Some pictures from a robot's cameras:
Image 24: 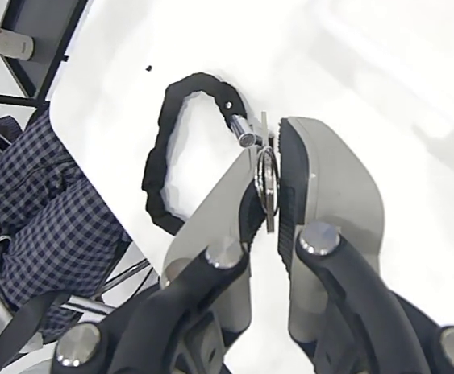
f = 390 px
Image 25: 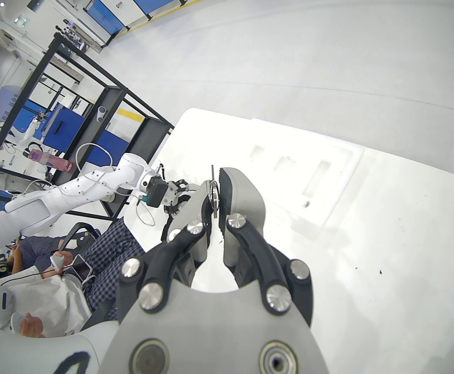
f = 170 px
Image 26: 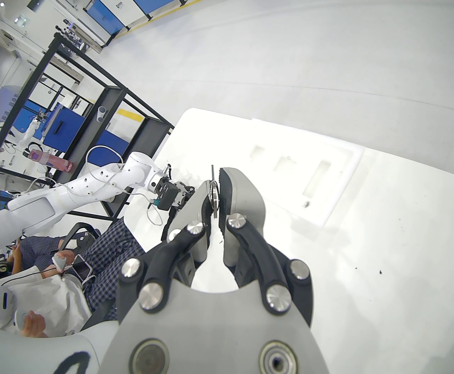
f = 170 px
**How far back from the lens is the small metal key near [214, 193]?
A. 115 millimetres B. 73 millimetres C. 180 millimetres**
A

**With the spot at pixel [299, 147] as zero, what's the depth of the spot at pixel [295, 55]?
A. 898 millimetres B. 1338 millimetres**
A

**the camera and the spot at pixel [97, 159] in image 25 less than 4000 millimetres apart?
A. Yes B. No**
A

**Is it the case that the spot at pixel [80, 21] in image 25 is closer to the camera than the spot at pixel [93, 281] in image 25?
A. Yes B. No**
B

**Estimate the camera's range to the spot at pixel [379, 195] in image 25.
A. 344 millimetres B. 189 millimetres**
A

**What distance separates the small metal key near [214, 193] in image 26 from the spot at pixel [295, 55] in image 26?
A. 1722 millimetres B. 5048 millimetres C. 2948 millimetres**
A

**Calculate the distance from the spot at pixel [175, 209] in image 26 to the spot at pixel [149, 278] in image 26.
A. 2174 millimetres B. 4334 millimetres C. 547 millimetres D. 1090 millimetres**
C

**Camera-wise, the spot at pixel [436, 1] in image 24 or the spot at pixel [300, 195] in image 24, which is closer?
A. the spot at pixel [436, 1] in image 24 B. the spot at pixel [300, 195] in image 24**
B

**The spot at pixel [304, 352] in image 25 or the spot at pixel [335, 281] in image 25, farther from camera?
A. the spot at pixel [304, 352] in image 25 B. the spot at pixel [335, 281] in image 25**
B

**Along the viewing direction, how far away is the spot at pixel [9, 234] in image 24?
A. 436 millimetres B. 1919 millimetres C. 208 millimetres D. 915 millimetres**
D

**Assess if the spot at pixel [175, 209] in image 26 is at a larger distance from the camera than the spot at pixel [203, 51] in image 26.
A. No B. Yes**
A

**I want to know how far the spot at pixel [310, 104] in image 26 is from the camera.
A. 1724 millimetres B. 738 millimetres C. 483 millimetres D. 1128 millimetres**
D

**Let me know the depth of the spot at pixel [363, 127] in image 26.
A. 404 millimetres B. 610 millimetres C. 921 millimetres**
C

